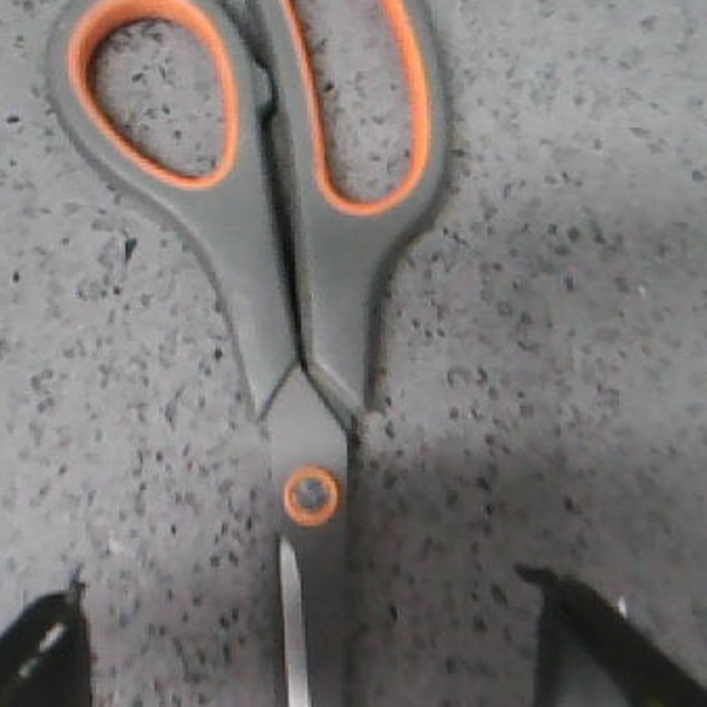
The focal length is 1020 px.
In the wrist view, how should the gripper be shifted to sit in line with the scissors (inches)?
Left: 0.1 inches and up: 0.7 inches
